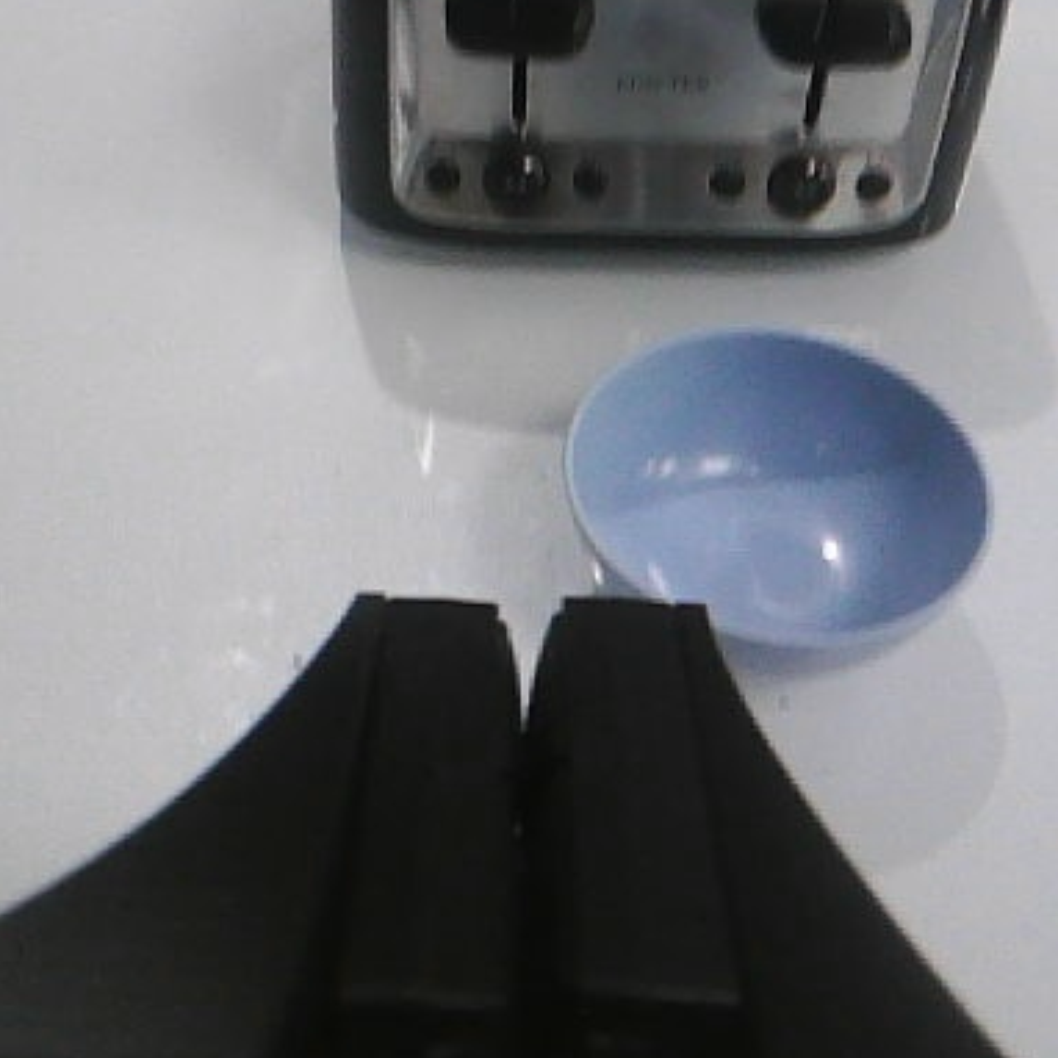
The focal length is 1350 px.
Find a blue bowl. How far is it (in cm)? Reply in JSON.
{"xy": [760, 477], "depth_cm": 48.5}
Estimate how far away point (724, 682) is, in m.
0.103
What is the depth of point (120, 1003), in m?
0.063
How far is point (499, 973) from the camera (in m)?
0.074
